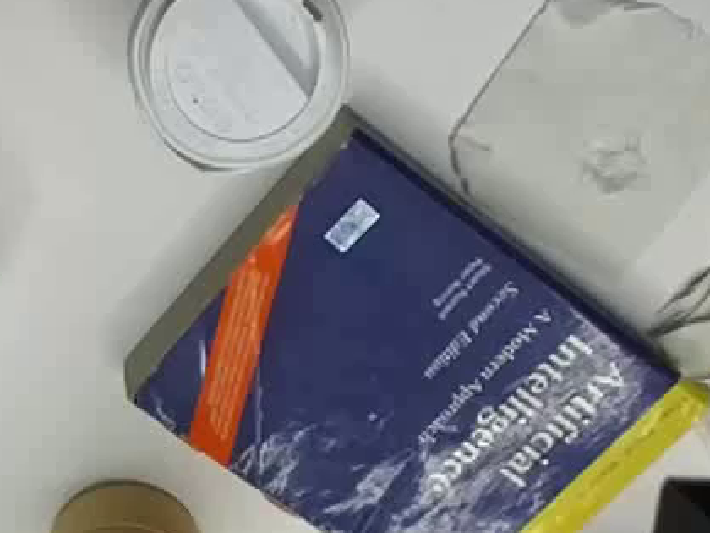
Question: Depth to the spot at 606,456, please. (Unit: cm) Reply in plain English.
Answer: The distance from the camera to the spot at 606,456 is 69.2 cm.

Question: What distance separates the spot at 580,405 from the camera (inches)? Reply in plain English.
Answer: Measured from the camera, the spot at 580,405 is 26.9 in away.

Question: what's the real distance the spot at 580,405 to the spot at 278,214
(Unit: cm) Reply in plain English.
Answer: The spot at 278,214 lies at a distance from the spot at 580,405 of about 19.1 cm.

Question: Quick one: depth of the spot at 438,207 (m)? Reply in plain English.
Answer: From the viewpoint of this photo, the spot at 438,207 is 0.635 m away.

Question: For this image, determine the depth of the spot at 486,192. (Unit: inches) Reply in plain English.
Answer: Relative to the camera, the spot at 486,192 sits at a depth of 26.7 in.

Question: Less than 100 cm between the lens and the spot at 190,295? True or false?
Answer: True

